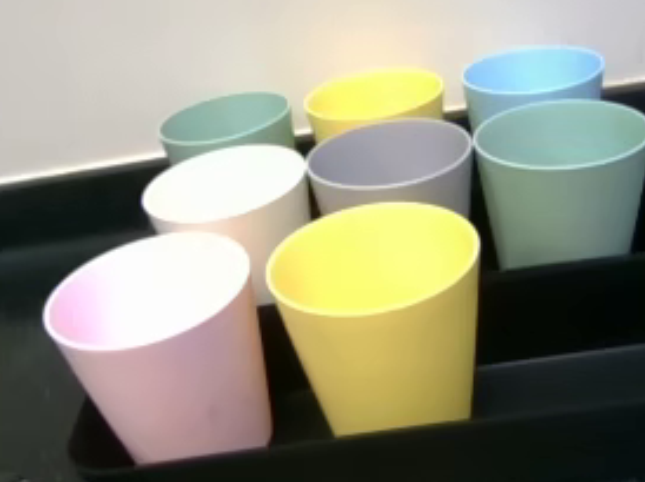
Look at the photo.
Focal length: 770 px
Operator: Which side of the image, left or right, is nearer to the black tray at x=639, y=356?
Robot: right
Operator: If the arm slides the pink cup at x=194, y=405 to the right in the image, does that move it away from or toward the yellow cup at x=370, y=273?
Robot: toward
Operator: If the pink cup at x=194, y=405 were nudged slightly to the left from the camera's view, would the pink cup at x=194, y=405 and the yellow cup at x=370, y=273 end up closer together or further apart?
Robot: further apart
Operator: A graduated filter darkens the photo progressively toward its bottom edge. Which of the pink cup at x=194, y=405 or the yellow cup at x=370, y=273 gets darkened more?
Robot: the pink cup
Operator: If this photo were printed and then turned round through a full circle, which side would the black tray at x=639, y=356 be on, left or right?
Robot: right
